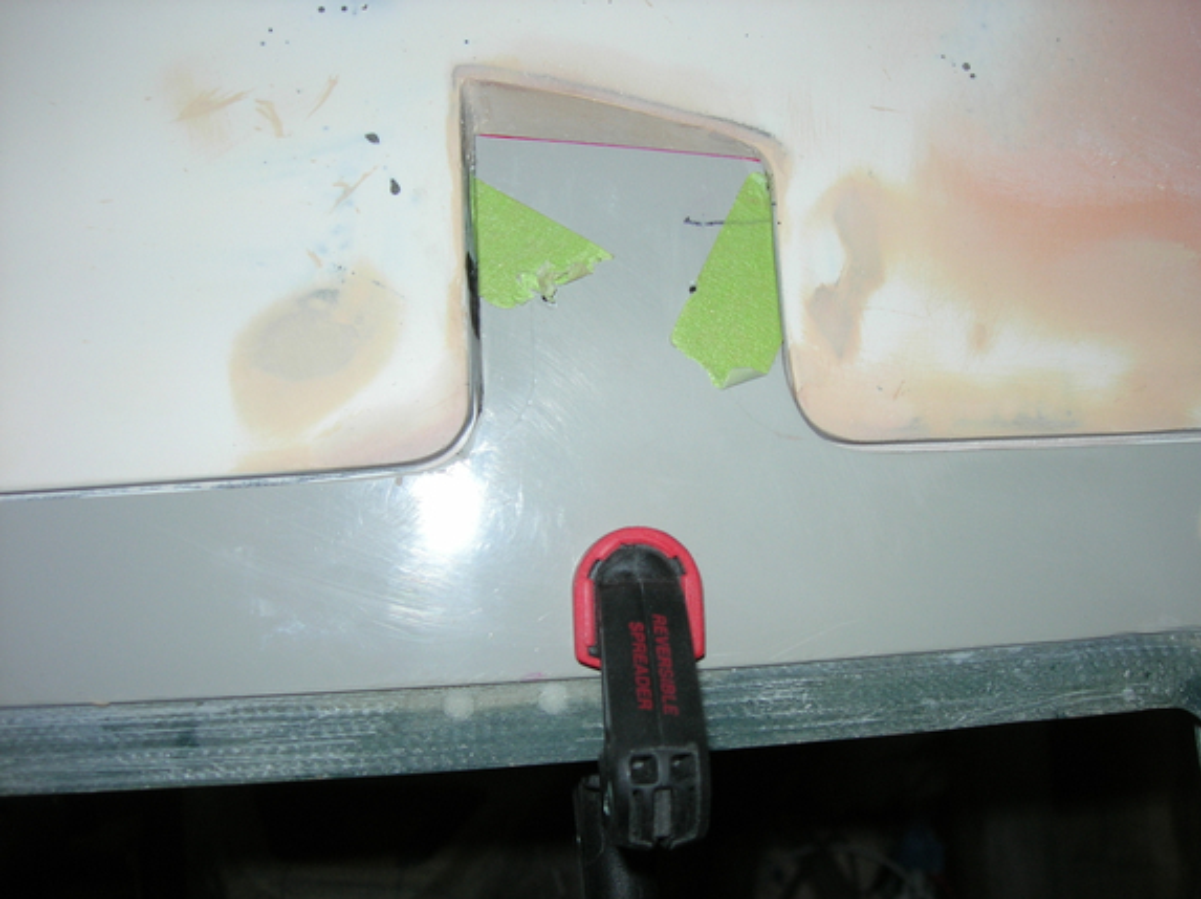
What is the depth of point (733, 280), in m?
0.497
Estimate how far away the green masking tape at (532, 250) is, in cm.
49.2
